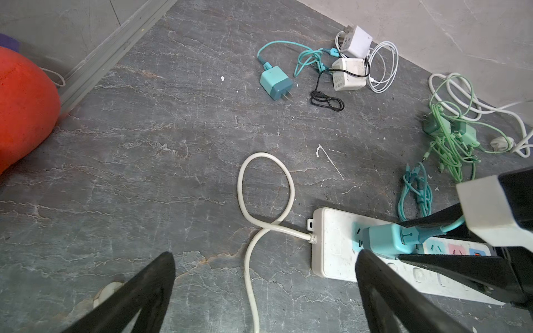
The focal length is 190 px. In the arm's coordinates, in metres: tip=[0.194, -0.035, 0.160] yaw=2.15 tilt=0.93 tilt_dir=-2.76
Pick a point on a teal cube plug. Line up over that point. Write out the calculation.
Teal cube plug: pixel (274, 81)
Spot straight below the gripper: (233, 257)
Offset right in the picture ≈ 0.052 m
Offset up in the picture ≈ 0.253 m
Picture right, in the arm's axes = (cos(yaw), sin(yaw)) = (cos(2.15), sin(2.15)) = (-0.547, 0.837)
Picture up, in the arm's axes = (-sin(yaw), cos(yaw)) = (-0.837, -0.547)
Move = offset right × picture right + offset up × picture up = 0.052 × (-0.547, 0.837) + 0.253 × (-0.837, -0.547) = (-0.240, -0.095) m
New position = tip + move = (0.194, -0.035) + (-0.240, -0.095) = (-0.046, -0.130) m
Length of the move = √((-0.240)² + (-0.095)²) = 0.258 m
Lined up before the move (within 0.02 m)? 0.258 ≥ 0.02, so no
